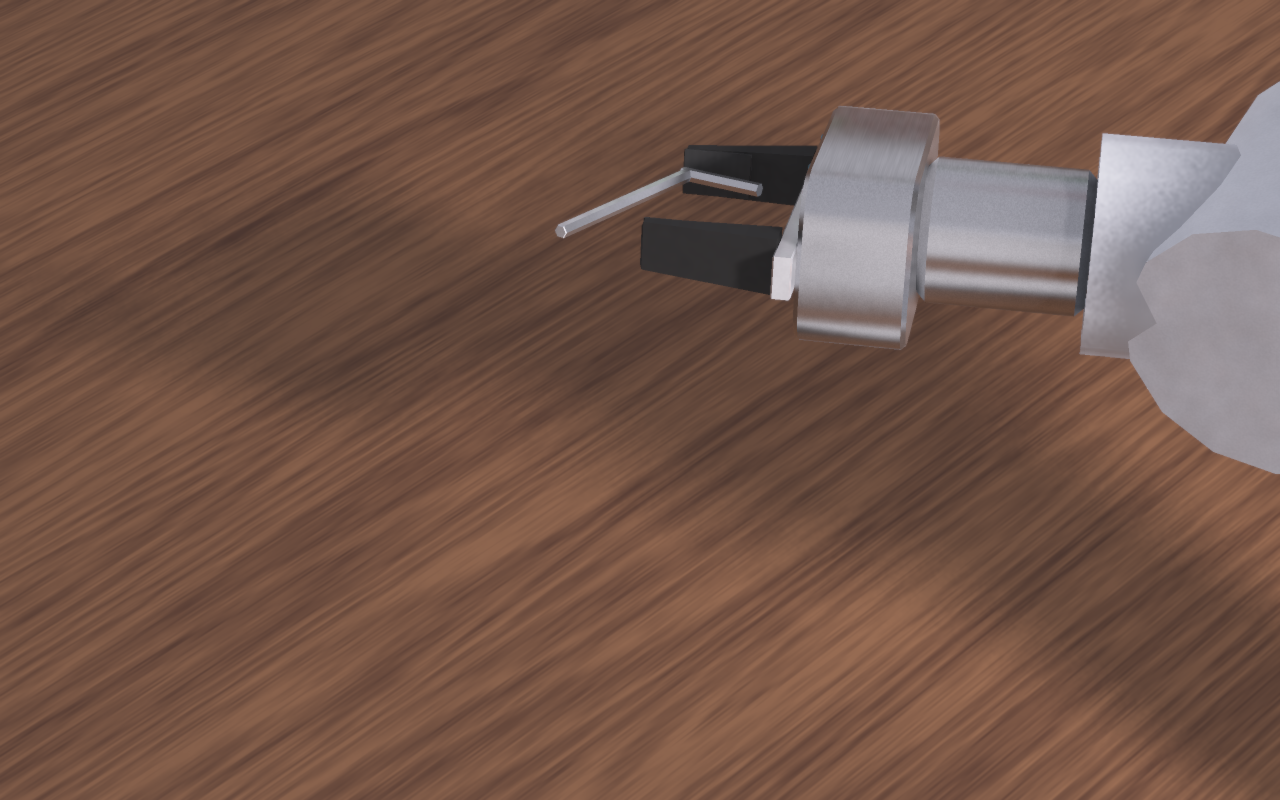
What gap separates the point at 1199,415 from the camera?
2.729ft

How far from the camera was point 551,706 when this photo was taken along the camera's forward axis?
3.286ft

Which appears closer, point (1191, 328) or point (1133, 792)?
point (1191, 328)

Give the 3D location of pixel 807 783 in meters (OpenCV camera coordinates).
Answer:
(0.060, 0.138, 0.973)

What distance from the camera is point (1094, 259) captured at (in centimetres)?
81.4

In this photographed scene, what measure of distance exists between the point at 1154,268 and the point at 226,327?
488 mm

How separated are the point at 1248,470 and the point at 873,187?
1.135 feet

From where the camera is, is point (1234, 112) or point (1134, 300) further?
point (1234, 112)

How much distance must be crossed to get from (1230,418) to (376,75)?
1.935 feet

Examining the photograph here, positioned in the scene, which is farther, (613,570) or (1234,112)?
(1234,112)

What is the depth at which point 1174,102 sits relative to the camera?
1.280m

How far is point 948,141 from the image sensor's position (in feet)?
4.129

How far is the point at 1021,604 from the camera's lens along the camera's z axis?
1037 mm

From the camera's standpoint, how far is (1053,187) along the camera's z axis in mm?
831

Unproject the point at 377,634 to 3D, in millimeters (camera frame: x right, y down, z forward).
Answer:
(-100, 89, 1029)

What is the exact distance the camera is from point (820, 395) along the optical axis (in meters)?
1.128

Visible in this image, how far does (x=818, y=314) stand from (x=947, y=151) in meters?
0.454
